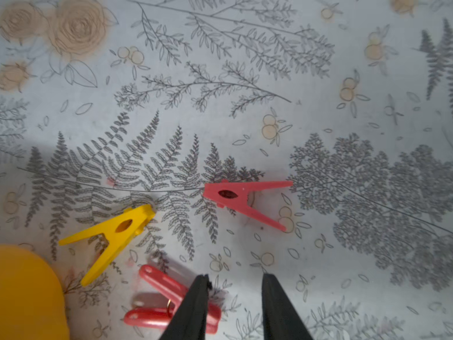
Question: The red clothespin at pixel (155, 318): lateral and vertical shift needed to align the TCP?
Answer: Left: 1.8 inches; down: 1.3 inches.

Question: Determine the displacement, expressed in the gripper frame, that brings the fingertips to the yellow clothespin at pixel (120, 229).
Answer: Left: 2.8 inches; up: 0.3 inches; forward: 1.1 inches.

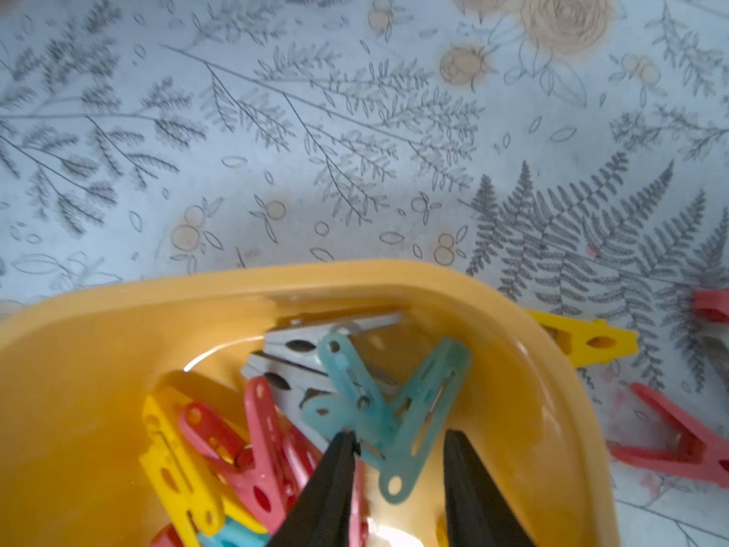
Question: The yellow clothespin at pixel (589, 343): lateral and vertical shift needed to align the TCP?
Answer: Right: 3.1 inches; up: 0.3 inches.

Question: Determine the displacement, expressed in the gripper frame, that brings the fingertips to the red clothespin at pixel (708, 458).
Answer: Right: 4.7 inches; down: 1.0 inches; forward: 0.6 inches.

